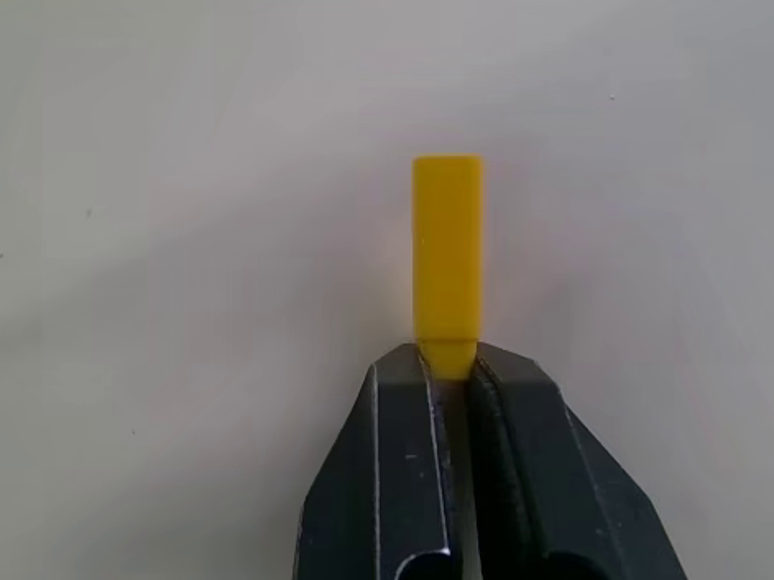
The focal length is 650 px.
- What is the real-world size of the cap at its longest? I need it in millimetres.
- approx. 31 mm
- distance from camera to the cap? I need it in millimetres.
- approx. 90 mm
